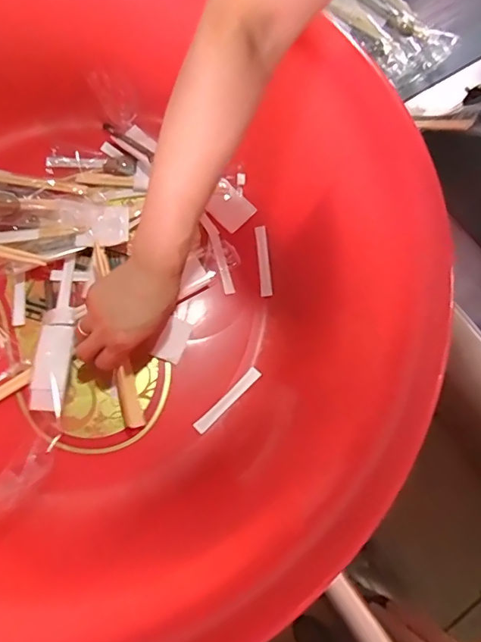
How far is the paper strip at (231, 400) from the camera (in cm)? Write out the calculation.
Opposite edges: (196, 431), (258, 369)
Actual size ≈ 9.4 cm
Size in the image = sqrt((258 - 196)^2 + (431 - 369)^2) = 88 px
Focal length ≈ 450 px
Depth = focal length * actual size / size in the image = 450 * 9.4 / 88 = 48.1 cm
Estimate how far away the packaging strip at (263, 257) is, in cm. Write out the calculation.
Opposite edges: (260, 225), (267, 297)
Actual size ≈ 8.8 cm
Size in the image = sqrt((267 - 260)^2 + (297 - 225)^2) = 72 px
Depth = focal length * actual size / size in the image = 450 * 8.8 / 72 = 55.0 cm
